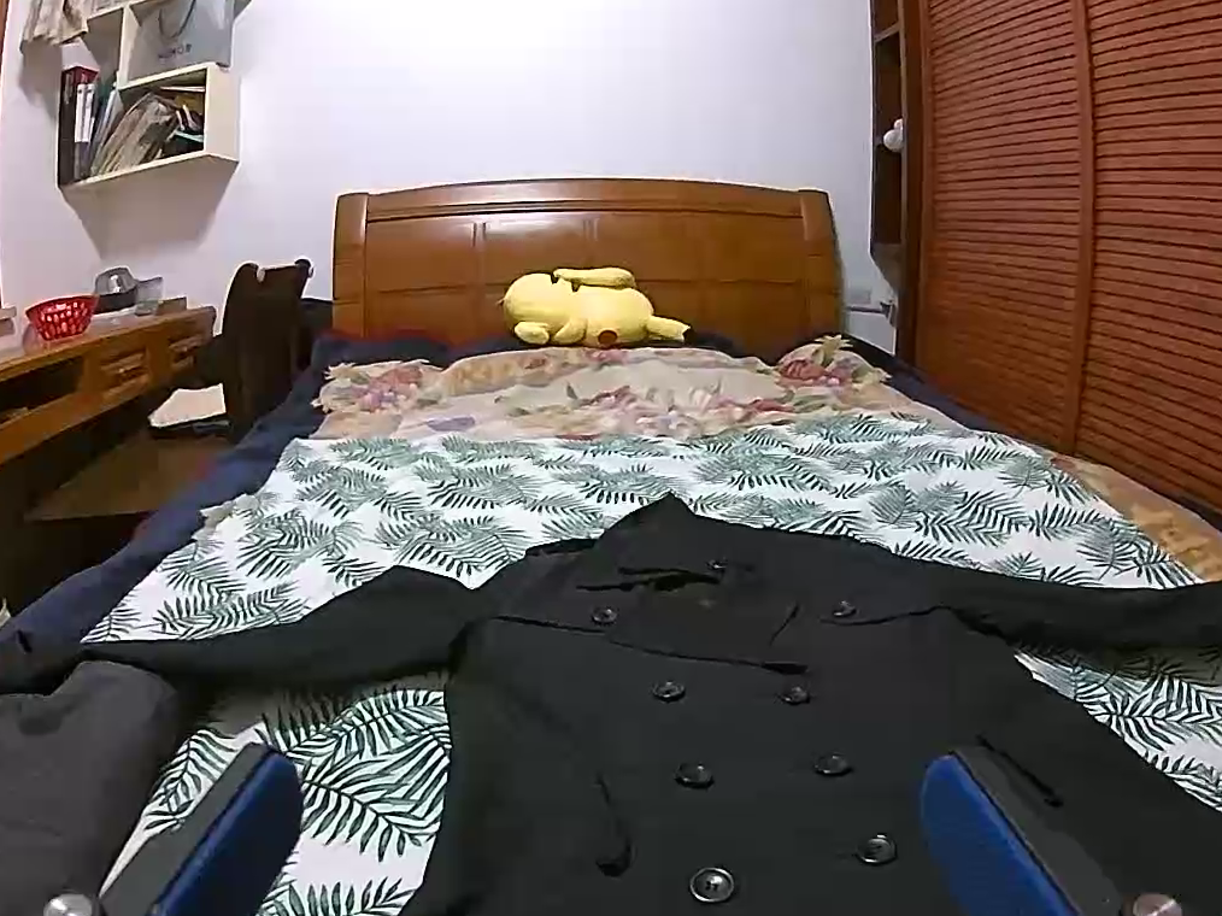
> If I'm looking through this camera, how far away is the yellow plush toy?
5.9 ft
> Tell me how far it is between the wooden headboard seen at <739, 262> and the yellow plush toy seen at <571, 305>.
1.8 ft
> Compute the real length of the yellow plush toy.
1.2 ft
> Which is further off, the black buttoned coat or the wooden headboard?
the wooden headboard
